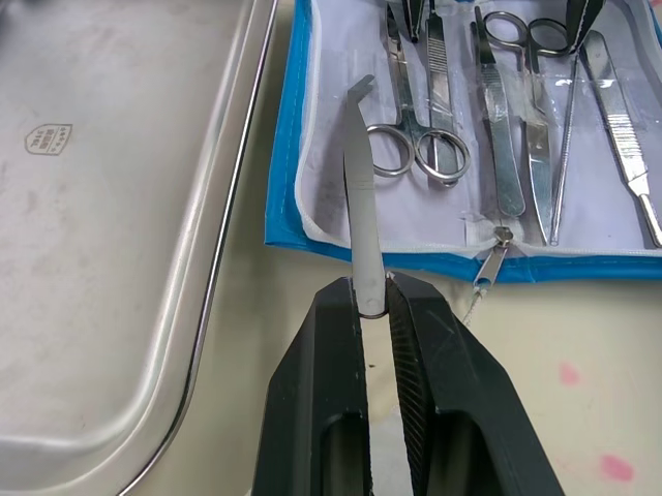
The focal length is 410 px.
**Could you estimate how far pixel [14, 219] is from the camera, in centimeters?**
~15.4cm

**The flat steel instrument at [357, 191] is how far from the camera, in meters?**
~0.117m

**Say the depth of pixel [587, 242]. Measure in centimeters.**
~14.1cm

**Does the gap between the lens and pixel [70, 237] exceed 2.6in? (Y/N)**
Y

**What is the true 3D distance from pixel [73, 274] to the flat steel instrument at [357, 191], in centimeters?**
~10.4cm

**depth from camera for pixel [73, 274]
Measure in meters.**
~0.141m

